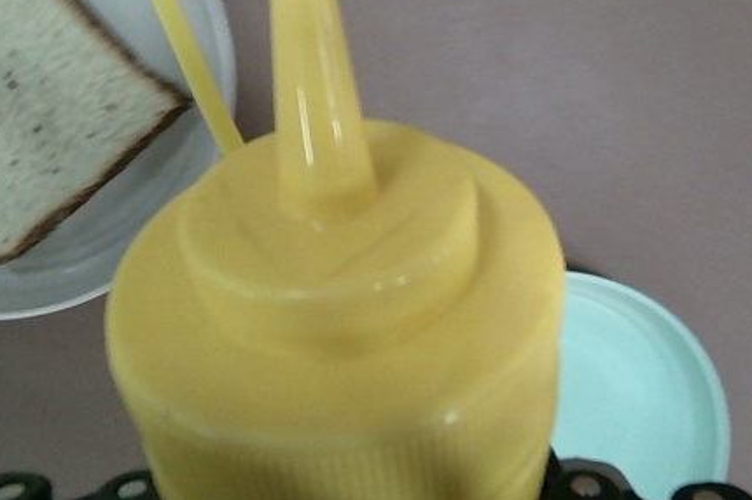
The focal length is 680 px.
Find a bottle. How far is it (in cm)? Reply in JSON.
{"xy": [343, 333], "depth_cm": 7.2}
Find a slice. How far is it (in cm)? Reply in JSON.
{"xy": [0, 88], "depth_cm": 26.9}
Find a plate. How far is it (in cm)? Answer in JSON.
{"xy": [104, 242], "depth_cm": 29.2}
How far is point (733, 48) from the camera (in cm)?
32.7
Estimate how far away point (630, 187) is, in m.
0.332
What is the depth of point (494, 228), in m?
0.089
